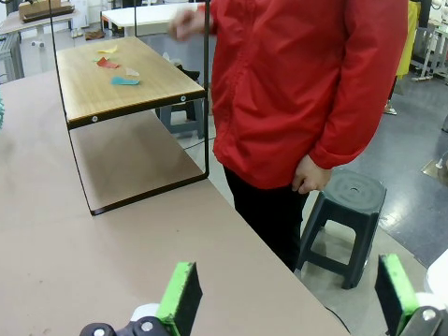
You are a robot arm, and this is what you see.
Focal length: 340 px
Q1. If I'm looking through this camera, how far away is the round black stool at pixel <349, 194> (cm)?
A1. Roughly 130.8 cm from the viewpoint.

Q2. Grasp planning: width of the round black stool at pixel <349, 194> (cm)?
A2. Approximately 27.1 cm.

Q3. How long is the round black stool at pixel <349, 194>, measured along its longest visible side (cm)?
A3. Around 42.5 cm long.

